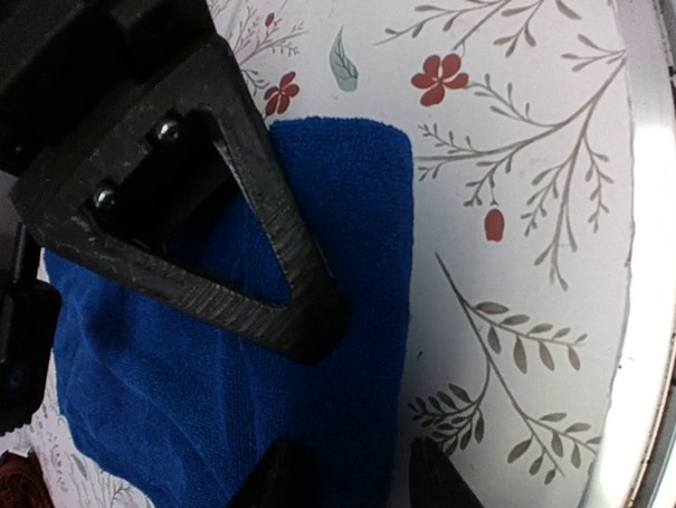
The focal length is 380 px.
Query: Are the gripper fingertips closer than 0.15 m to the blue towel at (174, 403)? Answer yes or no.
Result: Yes.
